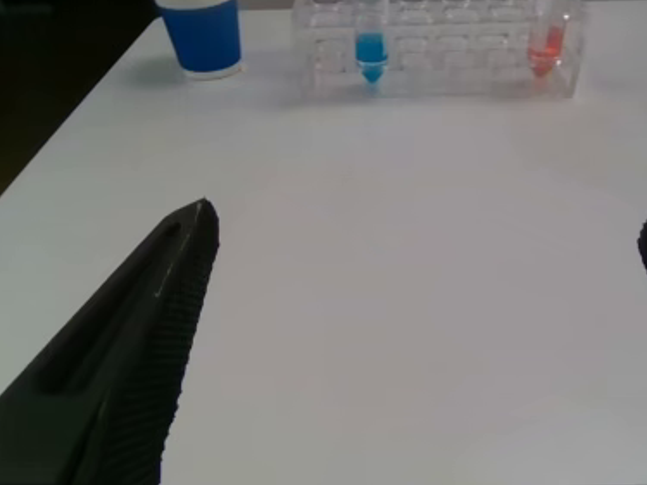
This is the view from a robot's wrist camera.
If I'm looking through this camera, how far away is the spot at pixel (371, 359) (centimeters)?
27.6
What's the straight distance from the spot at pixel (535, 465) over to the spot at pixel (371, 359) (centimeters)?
8.9
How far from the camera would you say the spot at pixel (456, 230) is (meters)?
0.344
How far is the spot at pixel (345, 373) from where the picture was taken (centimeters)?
27.2
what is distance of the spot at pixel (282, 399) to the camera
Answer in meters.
0.264
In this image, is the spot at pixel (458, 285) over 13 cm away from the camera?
yes
